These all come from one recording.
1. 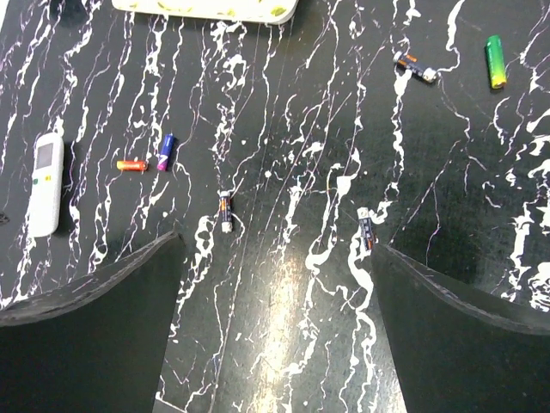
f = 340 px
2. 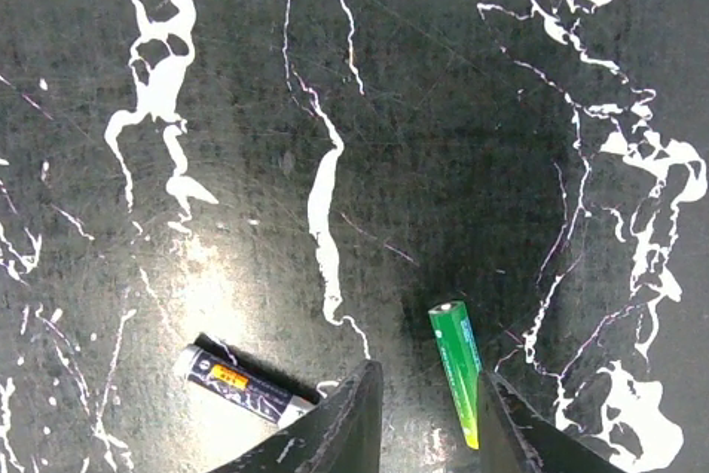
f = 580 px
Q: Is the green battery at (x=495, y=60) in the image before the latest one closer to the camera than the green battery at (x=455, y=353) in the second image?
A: Nope.
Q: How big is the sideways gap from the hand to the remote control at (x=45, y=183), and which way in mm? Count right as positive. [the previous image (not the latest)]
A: -314
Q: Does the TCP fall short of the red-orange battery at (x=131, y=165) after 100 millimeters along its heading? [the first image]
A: Yep.
